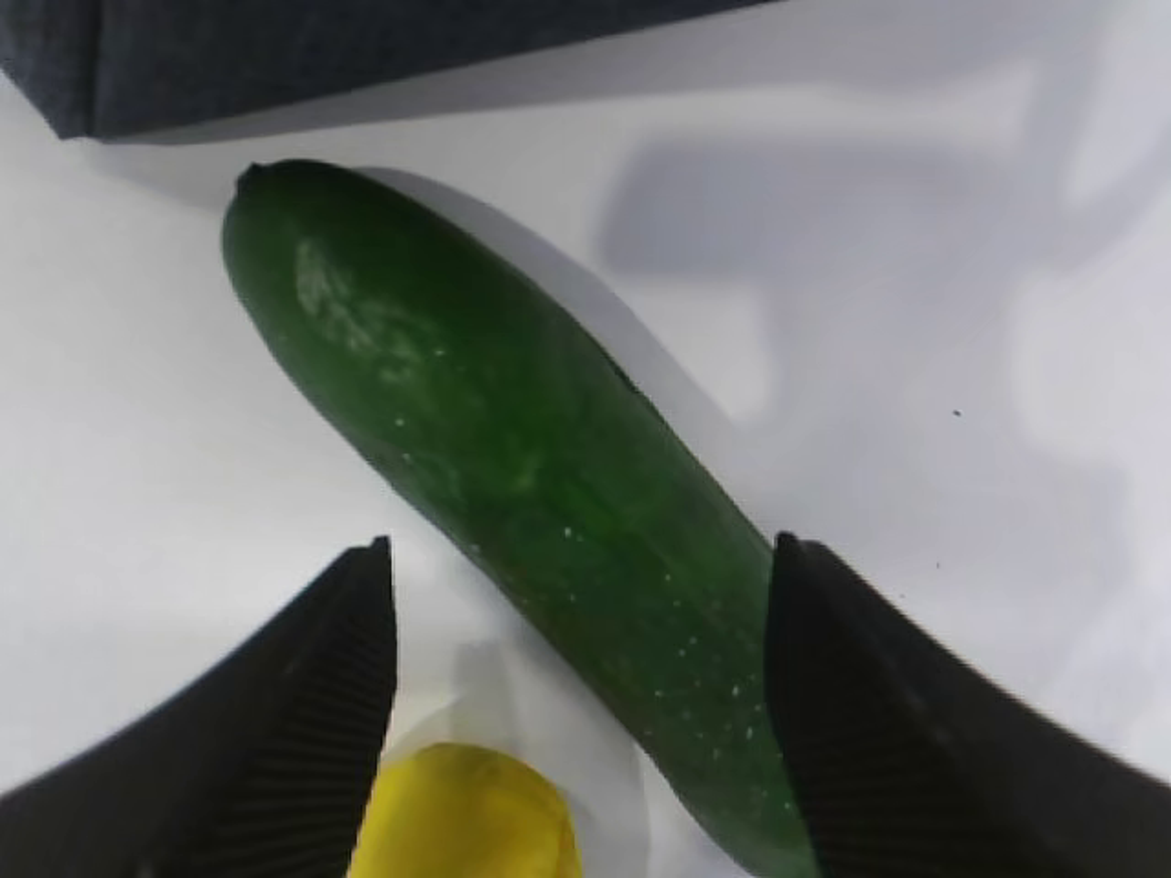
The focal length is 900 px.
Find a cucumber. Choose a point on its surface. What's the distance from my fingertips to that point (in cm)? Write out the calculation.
Where the fingertips would meet: at (581, 594), depth: about 12.1 cm
Cucumber: at (452, 374), depth: about 12.5 cm
Forward = object depth - fingertip depth = 12.5 - 12.1 = 0.4 cm
Right of the fingertips: about -1.8 cm
Down from the fingertips: about -3.0 cm
Distance = sqrt(forward^2 + right^2 + down^2) = sqrt(0.4^2 + (-1.8)^2 + (-3.0)^2) = 3.5 cm
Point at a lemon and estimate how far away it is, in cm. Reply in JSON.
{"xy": [452, 813], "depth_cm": 14.1}
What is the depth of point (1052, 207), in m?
0.22
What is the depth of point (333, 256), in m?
0.12
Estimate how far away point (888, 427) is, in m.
0.21
